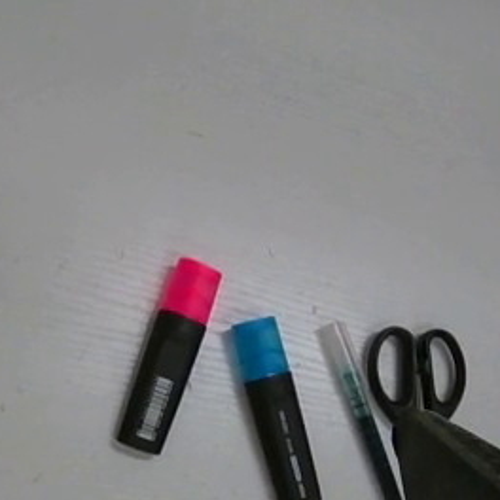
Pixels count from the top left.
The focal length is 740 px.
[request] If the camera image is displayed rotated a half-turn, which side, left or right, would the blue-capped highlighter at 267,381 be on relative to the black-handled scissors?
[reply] right
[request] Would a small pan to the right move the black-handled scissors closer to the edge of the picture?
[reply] no
